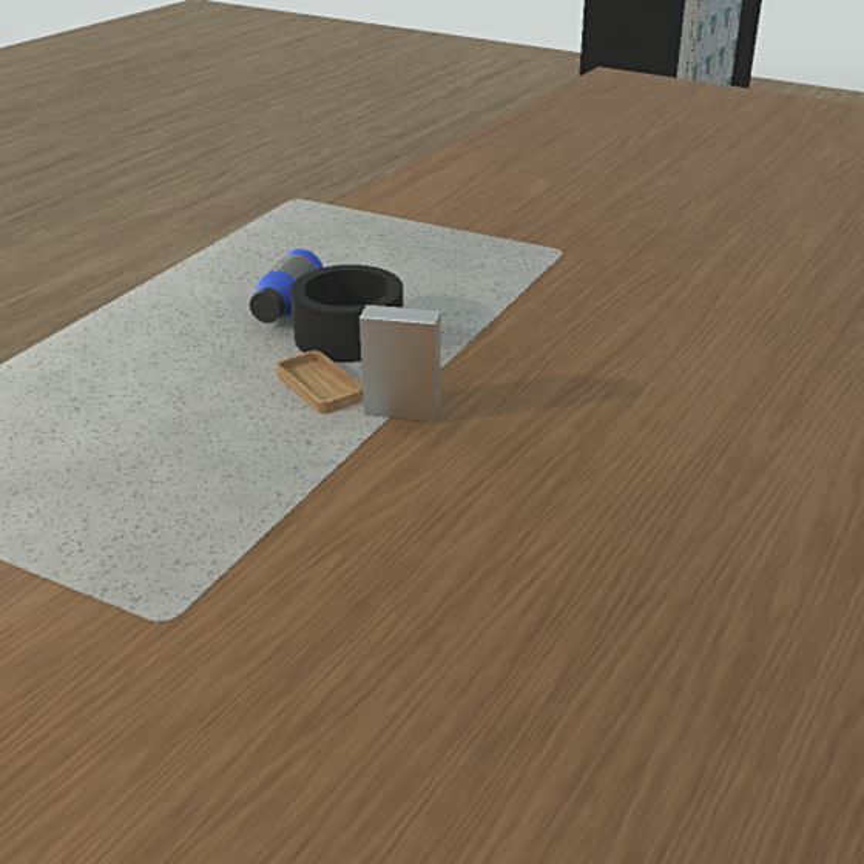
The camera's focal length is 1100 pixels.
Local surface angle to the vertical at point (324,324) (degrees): 0
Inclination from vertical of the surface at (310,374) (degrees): 90
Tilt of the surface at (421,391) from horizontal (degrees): 90
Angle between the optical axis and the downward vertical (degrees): 57
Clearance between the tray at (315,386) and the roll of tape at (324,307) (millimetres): 5
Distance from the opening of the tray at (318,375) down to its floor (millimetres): 8
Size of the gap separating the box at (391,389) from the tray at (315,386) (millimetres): 7
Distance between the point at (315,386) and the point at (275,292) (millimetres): 128
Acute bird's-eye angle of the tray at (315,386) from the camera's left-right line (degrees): 56
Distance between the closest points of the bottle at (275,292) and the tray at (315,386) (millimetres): 67
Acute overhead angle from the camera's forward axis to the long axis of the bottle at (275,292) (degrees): 18
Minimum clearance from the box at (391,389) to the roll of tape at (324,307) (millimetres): 69
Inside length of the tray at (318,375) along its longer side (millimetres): 77
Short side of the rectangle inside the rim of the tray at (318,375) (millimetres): 37
